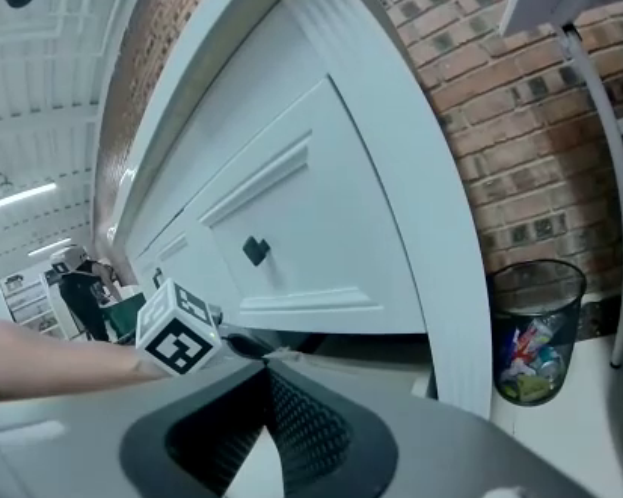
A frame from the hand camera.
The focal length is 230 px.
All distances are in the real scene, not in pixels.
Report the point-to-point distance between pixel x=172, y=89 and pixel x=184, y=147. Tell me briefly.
Approximately 9 cm.
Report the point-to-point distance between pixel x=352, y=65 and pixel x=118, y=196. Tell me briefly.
Approximately 58 cm.
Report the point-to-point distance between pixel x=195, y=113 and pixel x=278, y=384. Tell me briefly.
Approximately 31 cm.
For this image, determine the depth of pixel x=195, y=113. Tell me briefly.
Estimated at 24 cm.
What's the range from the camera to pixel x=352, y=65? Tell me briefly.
14 cm.
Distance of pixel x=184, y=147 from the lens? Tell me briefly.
28 cm.
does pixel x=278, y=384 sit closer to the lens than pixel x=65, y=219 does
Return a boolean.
True
